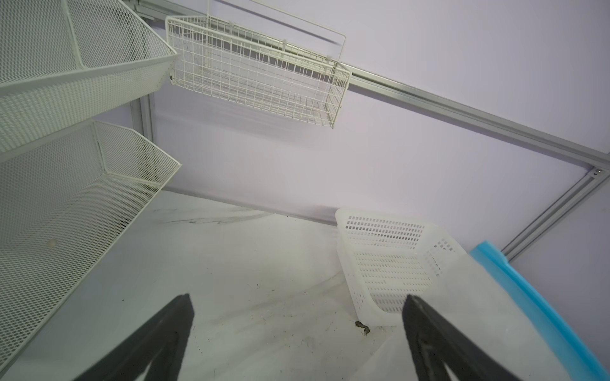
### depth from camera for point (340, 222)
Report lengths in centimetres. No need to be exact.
51 cm

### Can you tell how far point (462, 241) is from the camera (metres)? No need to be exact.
0.74 m

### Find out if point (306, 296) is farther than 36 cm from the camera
Yep

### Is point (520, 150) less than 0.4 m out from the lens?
Nope

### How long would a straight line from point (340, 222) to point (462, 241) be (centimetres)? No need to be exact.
53 cm

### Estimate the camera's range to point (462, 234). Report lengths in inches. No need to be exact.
29 in

